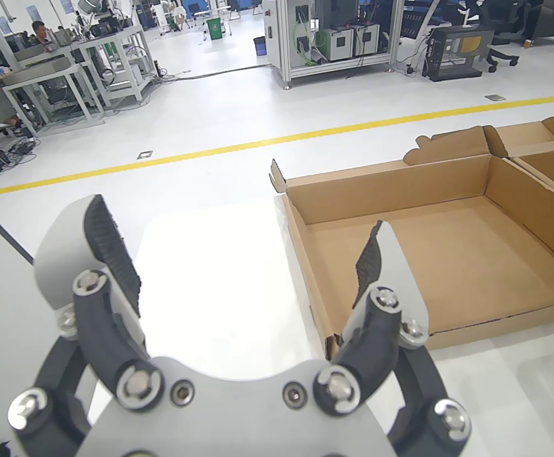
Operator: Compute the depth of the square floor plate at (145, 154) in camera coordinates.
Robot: about 2.11 metres
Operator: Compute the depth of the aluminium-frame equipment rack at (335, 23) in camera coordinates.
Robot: about 2.83 metres
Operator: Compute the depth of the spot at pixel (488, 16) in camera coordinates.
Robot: about 2.53 metres
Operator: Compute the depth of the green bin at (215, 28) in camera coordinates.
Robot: about 5.73 metres
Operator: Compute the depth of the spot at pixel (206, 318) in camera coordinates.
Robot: about 0.32 metres
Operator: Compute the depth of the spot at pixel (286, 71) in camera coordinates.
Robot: about 2.74 metres
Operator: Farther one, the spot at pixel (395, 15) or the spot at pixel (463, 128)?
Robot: the spot at pixel (395, 15)
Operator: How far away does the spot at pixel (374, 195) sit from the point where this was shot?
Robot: about 0.42 metres
